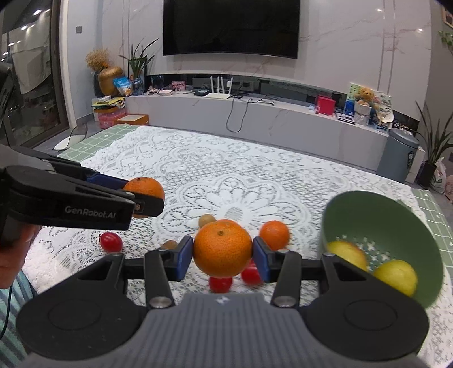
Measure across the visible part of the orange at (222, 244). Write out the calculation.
True size ≈ 4.0 cm
Edges: (222, 220), (222, 277)
Size in the image = 277 - 220 = 57 px
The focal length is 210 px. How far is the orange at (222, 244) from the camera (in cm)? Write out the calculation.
Depth = focal length * true size / size in the image = 210 * 4.0 / 57 = 14.7 cm
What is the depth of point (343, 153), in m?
1.409
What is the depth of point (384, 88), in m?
1.191
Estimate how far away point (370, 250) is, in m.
0.269
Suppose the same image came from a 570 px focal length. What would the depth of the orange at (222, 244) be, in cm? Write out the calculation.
Depth = focal length * true size / size in the image = 570 * 4.0 / 57 = 40.0 cm
